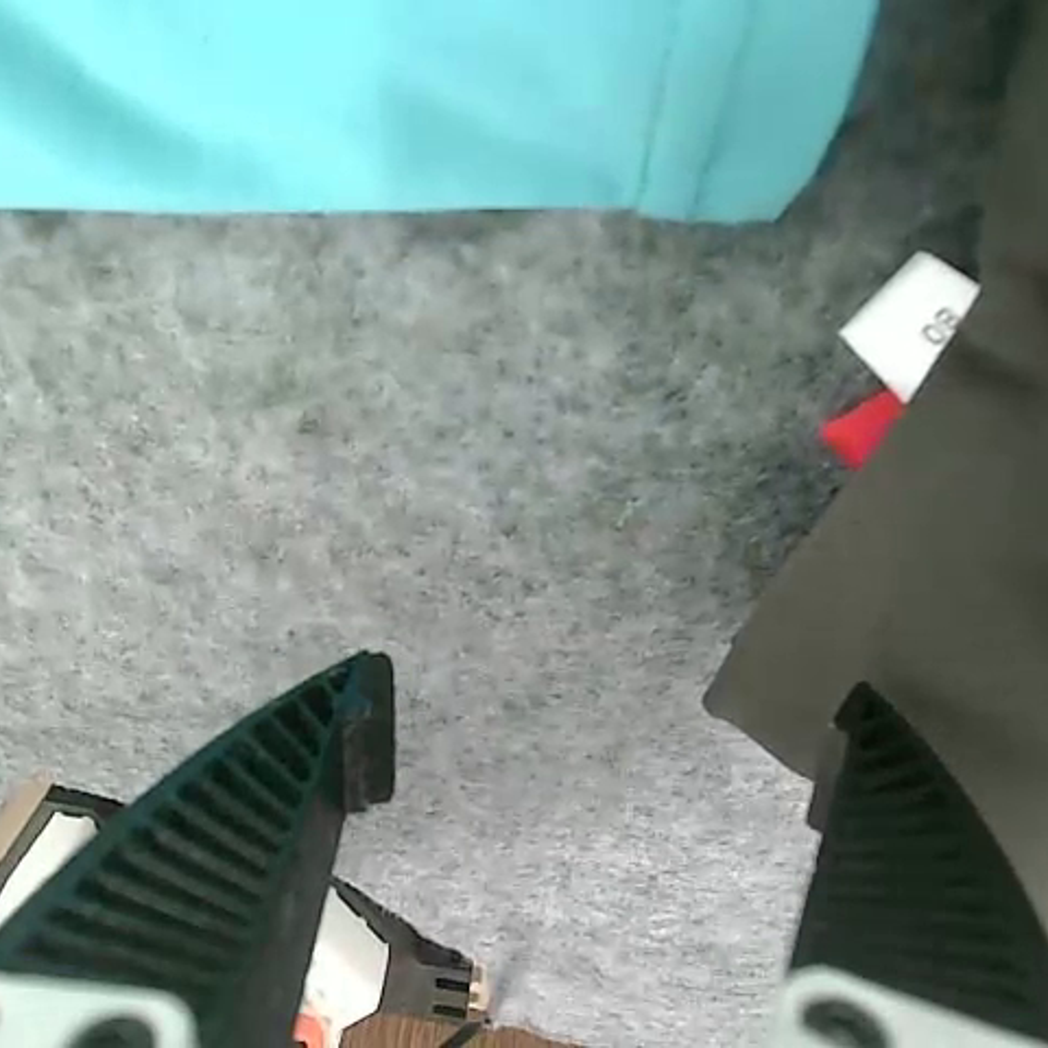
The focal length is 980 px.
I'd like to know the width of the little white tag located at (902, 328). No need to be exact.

1 centimeter.

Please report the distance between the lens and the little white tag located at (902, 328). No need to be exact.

13 centimeters.

